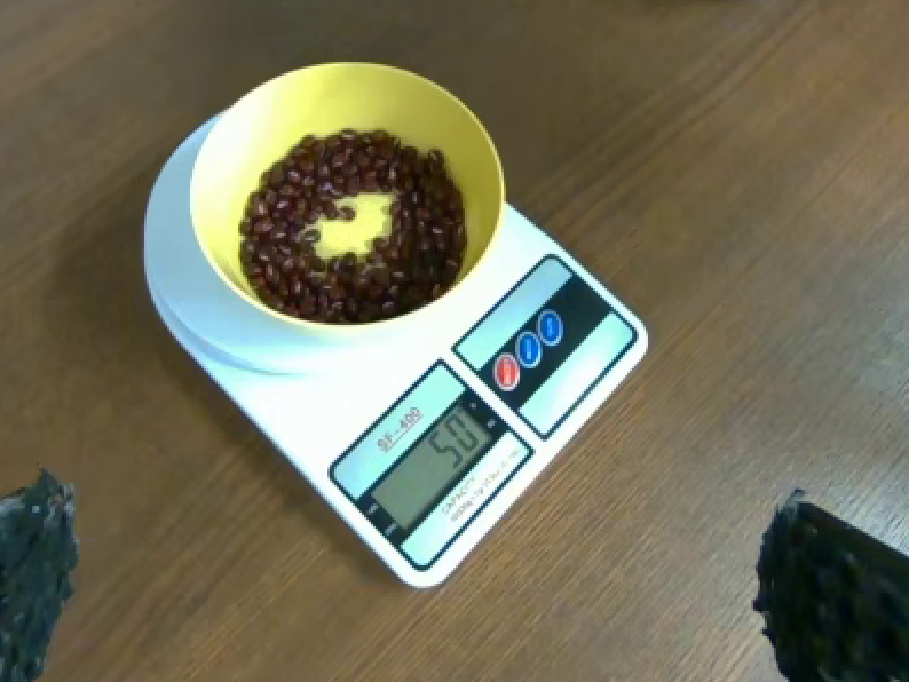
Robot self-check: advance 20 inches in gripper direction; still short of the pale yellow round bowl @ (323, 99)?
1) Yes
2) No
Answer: 2
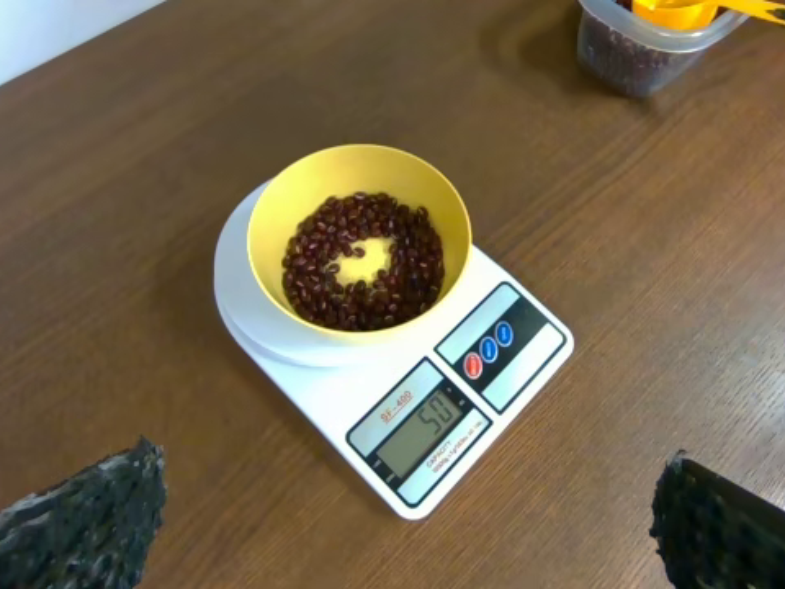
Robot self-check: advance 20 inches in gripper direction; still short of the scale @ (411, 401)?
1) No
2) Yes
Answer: 1
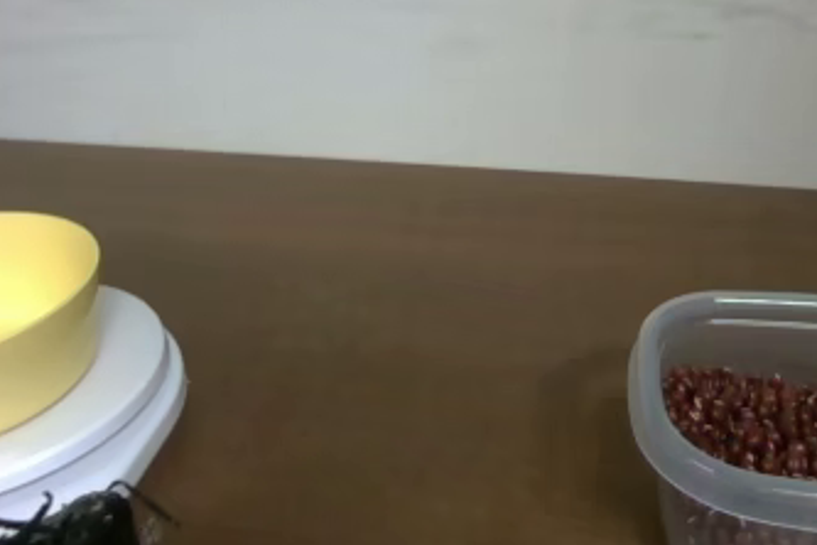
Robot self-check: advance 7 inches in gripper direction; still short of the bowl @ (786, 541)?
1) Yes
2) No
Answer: 2
